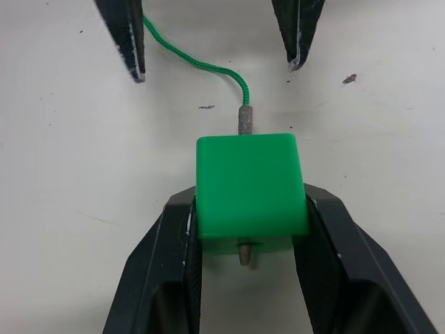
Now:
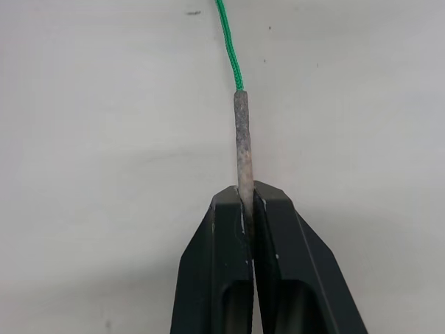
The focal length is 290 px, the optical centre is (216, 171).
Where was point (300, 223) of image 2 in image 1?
on the gripper
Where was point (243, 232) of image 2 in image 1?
on the gripper
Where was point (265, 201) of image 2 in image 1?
on the gripper
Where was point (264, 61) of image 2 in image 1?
hidden
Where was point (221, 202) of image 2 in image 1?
on the gripper
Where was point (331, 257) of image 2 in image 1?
on the gripper
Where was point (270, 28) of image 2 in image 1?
[290, 127]
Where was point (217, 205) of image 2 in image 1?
on the gripper
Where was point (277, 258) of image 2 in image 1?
on the gripper
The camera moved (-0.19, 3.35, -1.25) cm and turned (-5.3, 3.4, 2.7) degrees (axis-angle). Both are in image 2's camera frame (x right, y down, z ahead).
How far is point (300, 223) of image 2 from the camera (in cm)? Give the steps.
In image 1: it moves with the camera, so can't triangulate
Estimated depth ≈ 7.1 cm
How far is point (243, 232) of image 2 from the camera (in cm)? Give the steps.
In image 1: it moves with the camera, so can't triangulate
Estimated depth ≈ 6.8 cm
